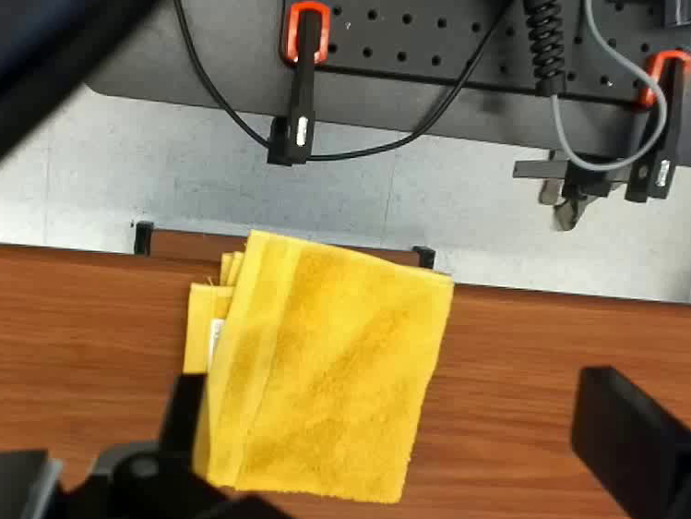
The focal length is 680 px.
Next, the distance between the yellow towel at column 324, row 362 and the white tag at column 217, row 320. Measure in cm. 7.9 cm
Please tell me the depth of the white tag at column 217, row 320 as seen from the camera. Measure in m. 0.455 m
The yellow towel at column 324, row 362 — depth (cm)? 46.6 cm
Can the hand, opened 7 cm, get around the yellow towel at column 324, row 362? No
